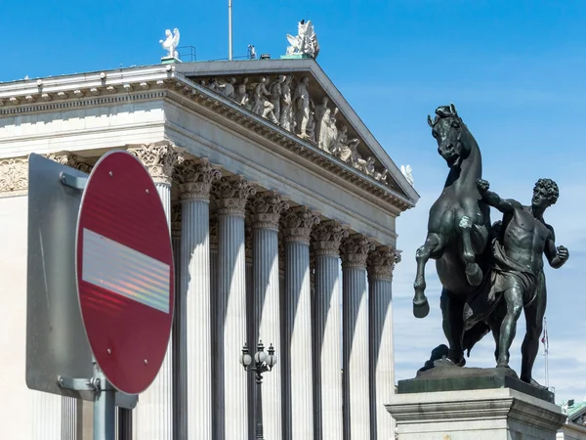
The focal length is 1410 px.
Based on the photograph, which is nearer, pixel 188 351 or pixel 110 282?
pixel 110 282

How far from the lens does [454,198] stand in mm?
15164

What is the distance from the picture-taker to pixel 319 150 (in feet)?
227

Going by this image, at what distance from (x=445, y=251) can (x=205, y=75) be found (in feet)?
151

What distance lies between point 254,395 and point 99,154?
16.8 meters

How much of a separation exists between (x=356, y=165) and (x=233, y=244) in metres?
15.3

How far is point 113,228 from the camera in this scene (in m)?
5.01

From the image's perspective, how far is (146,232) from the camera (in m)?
5.26

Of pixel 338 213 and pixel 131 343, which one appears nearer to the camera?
pixel 131 343

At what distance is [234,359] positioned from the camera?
60594mm

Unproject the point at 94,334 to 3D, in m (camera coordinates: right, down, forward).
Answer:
(-0.68, 0.39, 4.82)

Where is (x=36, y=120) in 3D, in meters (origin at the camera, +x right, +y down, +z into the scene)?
(-10.58, -4.09, 58.00)

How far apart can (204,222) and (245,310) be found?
19.2ft

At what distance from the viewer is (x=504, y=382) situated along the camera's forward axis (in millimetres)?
13961

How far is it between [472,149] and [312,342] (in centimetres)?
5593

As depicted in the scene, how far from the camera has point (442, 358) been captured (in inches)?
591

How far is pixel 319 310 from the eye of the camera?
71125 mm

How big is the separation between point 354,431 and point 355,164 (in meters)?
14.1

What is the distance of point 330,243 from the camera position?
72188mm

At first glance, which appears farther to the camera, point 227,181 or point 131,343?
point 227,181

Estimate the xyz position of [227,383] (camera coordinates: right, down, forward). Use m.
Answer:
(-2.84, 7.04, 60.47)

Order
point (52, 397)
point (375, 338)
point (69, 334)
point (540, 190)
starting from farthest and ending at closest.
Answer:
point (375, 338) → point (52, 397) → point (540, 190) → point (69, 334)

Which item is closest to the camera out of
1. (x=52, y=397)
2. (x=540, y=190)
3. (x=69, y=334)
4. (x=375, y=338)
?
(x=69, y=334)
